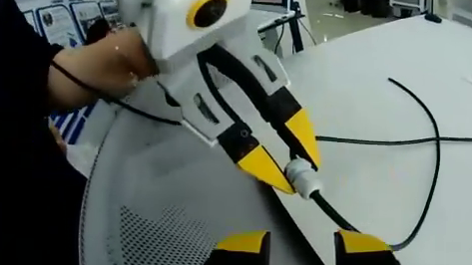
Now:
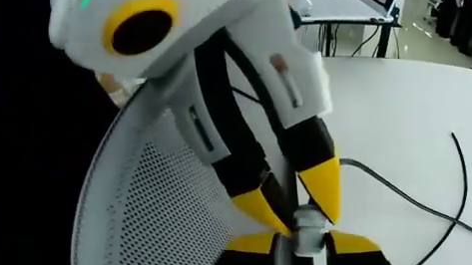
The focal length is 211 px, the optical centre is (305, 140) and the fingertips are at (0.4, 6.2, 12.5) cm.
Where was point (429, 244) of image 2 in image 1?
[428, 169]
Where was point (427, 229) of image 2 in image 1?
[414, 158]
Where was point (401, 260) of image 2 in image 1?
[409, 205]
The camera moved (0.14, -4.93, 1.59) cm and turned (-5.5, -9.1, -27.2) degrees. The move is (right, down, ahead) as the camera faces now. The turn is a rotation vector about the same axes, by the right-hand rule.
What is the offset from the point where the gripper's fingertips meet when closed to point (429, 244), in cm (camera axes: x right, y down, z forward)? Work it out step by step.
Match in image 1: (428, 169)
Lens distortion: too large to triangulate
Depth by eye: about 25.8 cm
Right of the camera: about 19.3 cm
Down from the camera: about 16.2 cm
From the fingertips = (right, down, depth) - fingertips = (19.3, 16.2, 25.8) - (0.4, 6.2, 12.5) = (18.9, 10.0, 13.3) cm
Is that point where the fingertips would close? no
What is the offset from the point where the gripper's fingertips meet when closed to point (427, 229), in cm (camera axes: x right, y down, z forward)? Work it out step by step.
Match in image 1: (414, 158)
Lens distortion: too large to triangulate
Depth by eye: about 27.4 cm
Right of the camera: about 19.4 cm
Down from the camera: about 14.2 cm
From the fingertips = (right, down, depth) - fingertips = (19.4, 14.2, 27.4) - (0.4, 6.2, 12.5) = (19.0, 8.0, 14.9) cm
Is that point where the fingertips would close? no
